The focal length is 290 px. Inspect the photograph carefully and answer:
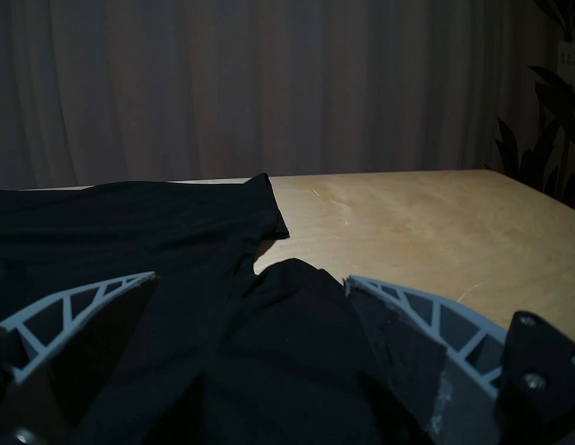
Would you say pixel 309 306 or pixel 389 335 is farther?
pixel 309 306

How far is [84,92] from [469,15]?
132.6 centimetres

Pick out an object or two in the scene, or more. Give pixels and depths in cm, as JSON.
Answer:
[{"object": "sleeves", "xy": [299, 298], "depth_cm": 20.4}]

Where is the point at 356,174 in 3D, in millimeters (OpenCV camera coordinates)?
(113, -75, 472)

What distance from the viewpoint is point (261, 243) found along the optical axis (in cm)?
27.8

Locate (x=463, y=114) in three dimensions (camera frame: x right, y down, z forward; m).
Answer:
(0.626, -0.370, 0.980)

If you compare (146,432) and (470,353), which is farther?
(146,432)

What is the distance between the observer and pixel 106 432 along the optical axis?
110 mm

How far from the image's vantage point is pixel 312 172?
104.0 centimetres

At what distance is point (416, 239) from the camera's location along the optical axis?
289 millimetres

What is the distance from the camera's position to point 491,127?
100.8 cm

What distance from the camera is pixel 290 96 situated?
0.918 m

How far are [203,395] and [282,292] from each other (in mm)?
85

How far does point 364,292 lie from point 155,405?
0.364 feet

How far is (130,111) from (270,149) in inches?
19.79

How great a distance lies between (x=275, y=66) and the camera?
0.874 m

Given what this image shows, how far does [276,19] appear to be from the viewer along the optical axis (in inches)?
31.95

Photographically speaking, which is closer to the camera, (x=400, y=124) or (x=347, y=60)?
(x=347, y=60)
